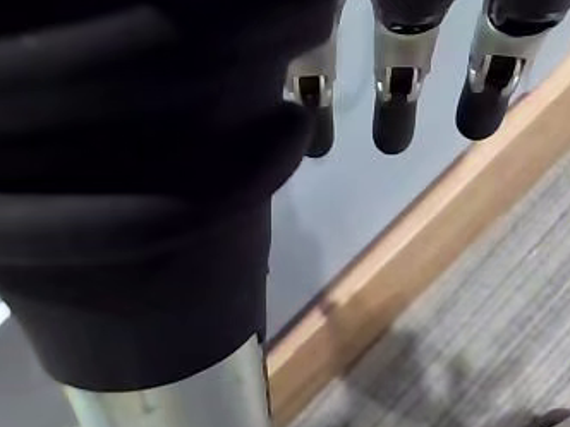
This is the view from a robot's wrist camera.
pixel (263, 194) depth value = 63 millimetres.
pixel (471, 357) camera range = 536 millimetres.
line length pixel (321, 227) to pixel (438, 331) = 303 millimetres.
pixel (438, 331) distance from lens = 556 millimetres.
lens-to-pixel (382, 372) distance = 562 millimetres.
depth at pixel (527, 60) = 124 millimetres.
